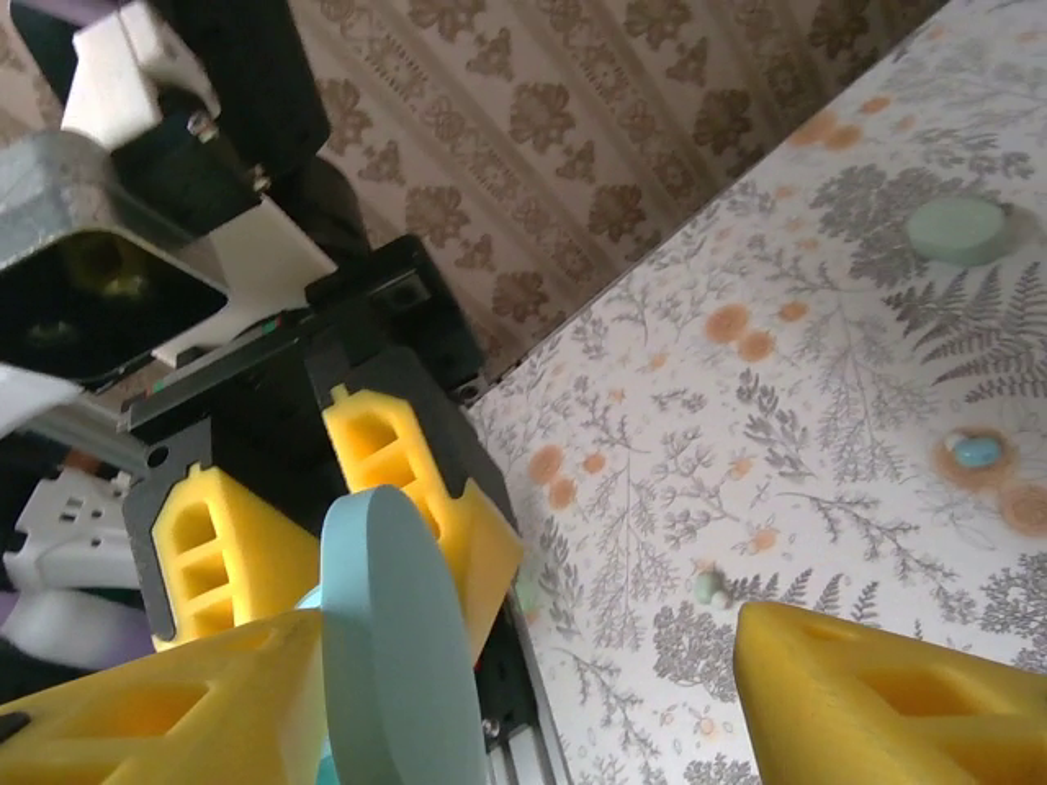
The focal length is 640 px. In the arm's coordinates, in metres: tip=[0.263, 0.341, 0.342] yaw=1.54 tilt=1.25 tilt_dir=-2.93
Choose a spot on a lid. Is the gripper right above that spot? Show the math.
Lid: pixel (385, 654)
Where the gripper would land: below the picture
Offset right in the picture ≈ -0.016 m
Offset up in the picture ≈ -0.003 m
Picture right, in the arm's axes = (cos(yaw), sin(yaw)) = (cos(1.54), sin(1.54)) = (0.031, 1.000)
Picture up, in the arm's axes = (-sin(yaw), cos(yaw)) = (-1.000, 0.031)
Move = offset right × picture right + offset up × picture up = -0.016 × (0.031, 1.000) + (-0.003) × (-1.000, 0.031) = (0.003, -0.016) m
Goal = tip + move = (0.263, 0.341) + (0.003, -0.016) = (0.266, 0.325) m
Length of the move = √(0.003² + (-0.016)²) = 0.016 m
Lined up (within 0.02 m)? 0.016 < 0.02, so yes
